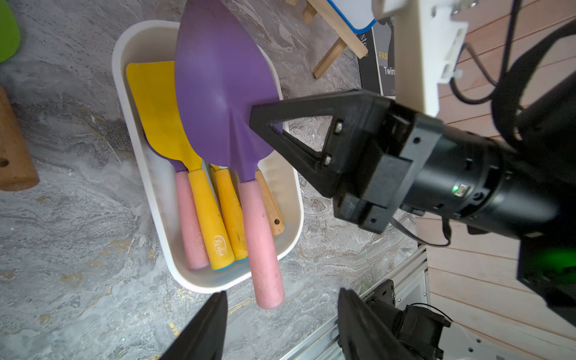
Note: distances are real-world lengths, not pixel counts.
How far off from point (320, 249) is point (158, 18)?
15.18 inches

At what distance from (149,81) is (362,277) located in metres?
0.480

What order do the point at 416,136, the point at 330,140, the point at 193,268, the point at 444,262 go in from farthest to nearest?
the point at 444,262, the point at 193,268, the point at 330,140, the point at 416,136

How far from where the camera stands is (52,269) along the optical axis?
0.182 metres

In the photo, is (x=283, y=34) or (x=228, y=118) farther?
(x=283, y=34)

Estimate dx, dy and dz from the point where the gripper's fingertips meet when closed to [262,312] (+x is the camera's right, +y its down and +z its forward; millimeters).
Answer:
(-30, 129, 207)

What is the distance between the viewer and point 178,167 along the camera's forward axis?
0.729 ft

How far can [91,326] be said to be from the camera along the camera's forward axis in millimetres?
196

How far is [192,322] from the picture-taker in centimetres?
7.4

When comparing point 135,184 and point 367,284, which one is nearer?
point 135,184

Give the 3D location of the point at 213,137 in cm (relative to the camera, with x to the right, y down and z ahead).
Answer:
(-4.8, -3.0, 14.0)

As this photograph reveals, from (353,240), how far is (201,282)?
321 mm

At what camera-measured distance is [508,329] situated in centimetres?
51.1

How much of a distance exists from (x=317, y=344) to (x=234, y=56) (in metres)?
0.427

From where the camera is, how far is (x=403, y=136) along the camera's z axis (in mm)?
99

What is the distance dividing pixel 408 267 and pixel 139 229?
2.069 ft

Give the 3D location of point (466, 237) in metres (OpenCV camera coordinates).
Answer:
(0.499, 0.135, 0.547)

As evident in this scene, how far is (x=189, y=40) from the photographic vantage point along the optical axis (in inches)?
4.65

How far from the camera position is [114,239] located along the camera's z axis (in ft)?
0.678

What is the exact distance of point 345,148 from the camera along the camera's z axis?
4.85 inches

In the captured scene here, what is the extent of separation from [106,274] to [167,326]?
0.087 m

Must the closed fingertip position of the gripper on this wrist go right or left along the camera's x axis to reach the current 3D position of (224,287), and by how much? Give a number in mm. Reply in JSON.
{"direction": "left", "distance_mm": 59}

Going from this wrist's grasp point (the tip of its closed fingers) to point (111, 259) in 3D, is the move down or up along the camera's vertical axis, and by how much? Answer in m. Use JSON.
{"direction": "down", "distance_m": 0.022}

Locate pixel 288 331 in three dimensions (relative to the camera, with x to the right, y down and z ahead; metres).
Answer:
(0.010, 0.223, 0.327)

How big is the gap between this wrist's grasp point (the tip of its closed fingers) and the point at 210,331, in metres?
0.035

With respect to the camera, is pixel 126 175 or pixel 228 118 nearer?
pixel 228 118

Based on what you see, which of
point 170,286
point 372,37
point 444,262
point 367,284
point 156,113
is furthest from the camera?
point 444,262
